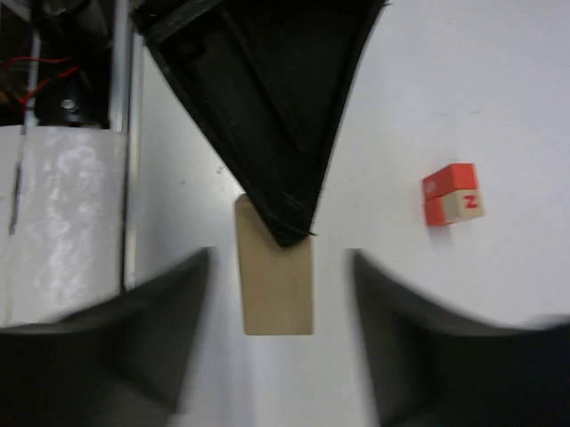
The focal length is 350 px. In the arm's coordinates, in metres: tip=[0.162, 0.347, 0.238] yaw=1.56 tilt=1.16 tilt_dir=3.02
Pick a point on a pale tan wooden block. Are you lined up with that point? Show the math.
Pale tan wooden block: at (276, 273)
Going straight down, the gripper lands at: (279, 255)
Gap right in the image ≈ -0.003 m
Gap up in the image ≈ -0.009 m
Image right, in the arm's axes = (cos(yaw), sin(yaw)) = (cos(1.56), sin(1.56)) = (0.011, 1.000)
Image up, in the arm's axes = (-sin(yaw), cos(yaw)) = (-1.000, 0.011)
Move = gap right * image right + gap up * image up = -0.003 * (0.011, 1.000) + (-0.009) * (-1.000, 0.011) = (0.009, -0.003) m
Target = tip + move = (0.162, 0.347) + (0.009, -0.003) = (0.171, 0.344) m
Length of the move = sqrt(0.009^2 + (-0.003)^2) = 0.009 m
Lined up (within 0.02 m)? 0.009 < 0.02, so yes
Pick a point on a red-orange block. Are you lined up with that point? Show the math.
Red-orange block: at (456, 177)
Going straight down, the gripper lands at: (279, 255)
Gap right in the image ≈ 0.224 m
Gap up in the image ≈ 0.115 m
Image right, in the arm's axes = (cos(yaw), sin(yaw)) = (cos(1.56), sin(1.56)) = (0.011, 1.000)
Image up, in the arm's axes = (-sin(yaw), cos(yaw)) = (-1.000, 0.011)
Move = gap right * image right + gap up * image up = 0.224 * (0.011, 1.000) + 0.115 * (-1.000, 0.011) = (-0.113, 0.225) m
Target = tip + move = (0.162, 0.347) + (-0.113, 0.225) = (0.049, 0.572) m
Length of the move = sqrt((-0.113)^2 + 0.225^2) = 0.252 m
Lined up (within 0.02 m)? 0.252 >= 0.02, so no
